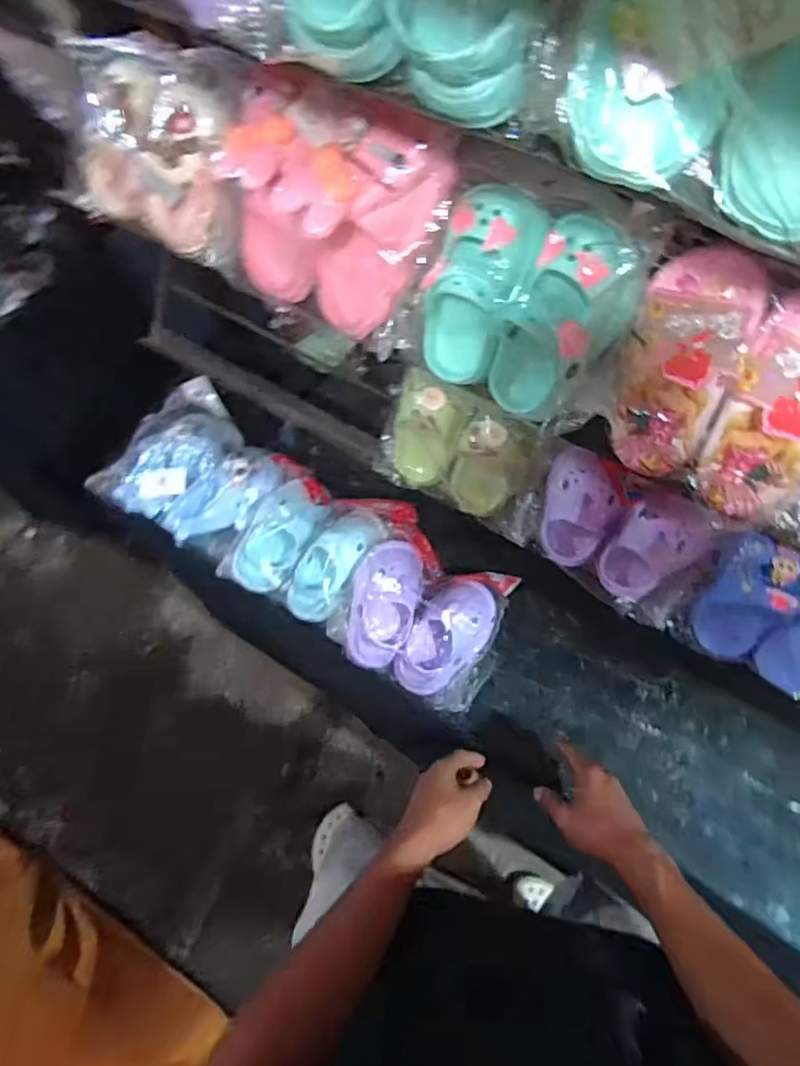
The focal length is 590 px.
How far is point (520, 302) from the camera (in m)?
0.439
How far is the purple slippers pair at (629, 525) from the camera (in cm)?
64.6
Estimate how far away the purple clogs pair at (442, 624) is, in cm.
78.2
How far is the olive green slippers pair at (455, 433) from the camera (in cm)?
69.8
